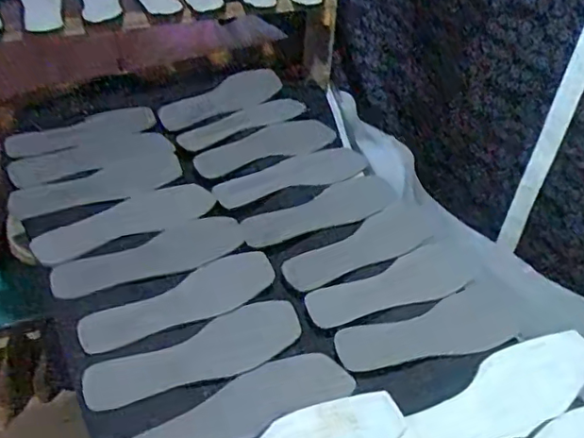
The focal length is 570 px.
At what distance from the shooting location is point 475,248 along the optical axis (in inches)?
31.41

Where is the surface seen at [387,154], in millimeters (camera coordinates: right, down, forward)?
(190, -129, 1129)

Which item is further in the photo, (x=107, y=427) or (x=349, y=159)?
(x=349, y=159)

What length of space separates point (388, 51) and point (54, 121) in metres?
0.628

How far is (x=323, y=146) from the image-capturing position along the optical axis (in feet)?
3.119

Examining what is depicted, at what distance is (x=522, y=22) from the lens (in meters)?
0.732

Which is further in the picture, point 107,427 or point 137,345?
point 137,345

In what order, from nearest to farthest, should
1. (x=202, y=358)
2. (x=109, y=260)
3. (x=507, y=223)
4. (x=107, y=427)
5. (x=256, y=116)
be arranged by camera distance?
(x=107, y=427)
(x=202, y=358)
(x=109, y=260)
(x=507, y=223)
(x=256, y=116)

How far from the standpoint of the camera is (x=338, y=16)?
1.059 m

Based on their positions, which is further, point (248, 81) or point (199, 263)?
point (248, 81)

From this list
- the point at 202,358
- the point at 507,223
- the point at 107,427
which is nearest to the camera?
the point at 107,427

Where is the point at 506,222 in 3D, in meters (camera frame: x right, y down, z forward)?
(0.321, 0.005, 0.850)

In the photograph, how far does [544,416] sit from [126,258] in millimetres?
519

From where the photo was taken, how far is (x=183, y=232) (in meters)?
0.780

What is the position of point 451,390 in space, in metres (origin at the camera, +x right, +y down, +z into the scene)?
(0.171, 0.183, 0.606)

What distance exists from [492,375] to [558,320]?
14.4 centimetres

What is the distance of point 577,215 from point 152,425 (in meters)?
0.596

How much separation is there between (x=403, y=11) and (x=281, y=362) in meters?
0.687

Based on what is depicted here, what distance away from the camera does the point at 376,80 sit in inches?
44.57

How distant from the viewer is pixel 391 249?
0.764 meters

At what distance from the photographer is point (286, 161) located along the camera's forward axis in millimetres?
920

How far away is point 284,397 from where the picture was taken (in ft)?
1.901

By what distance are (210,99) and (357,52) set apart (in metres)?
0.303
